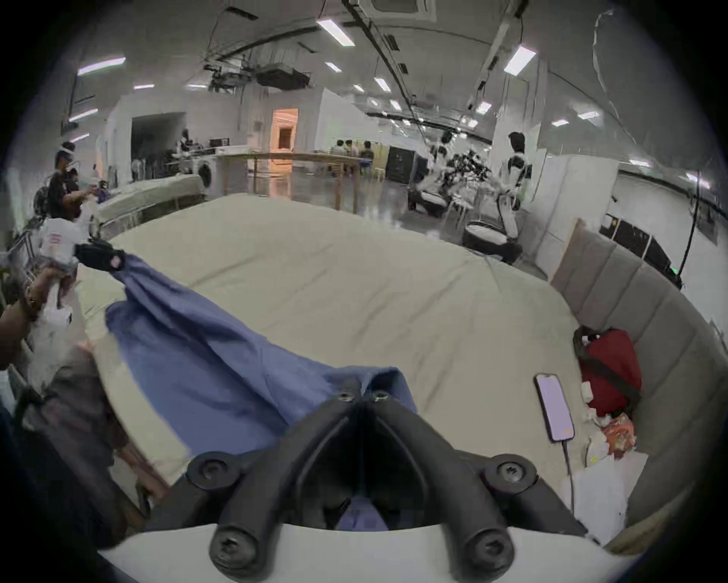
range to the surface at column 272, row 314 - 15.3 inches
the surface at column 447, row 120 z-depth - 233.4 inches
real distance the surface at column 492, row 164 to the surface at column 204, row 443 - 247.6 inches
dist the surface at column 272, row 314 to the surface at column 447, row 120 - 356.0 inches
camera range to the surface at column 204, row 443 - 5.8 inches
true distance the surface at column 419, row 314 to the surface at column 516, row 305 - 15.1 inches
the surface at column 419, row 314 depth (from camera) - 18.5 inches
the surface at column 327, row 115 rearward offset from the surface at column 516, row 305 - 194.1 inches
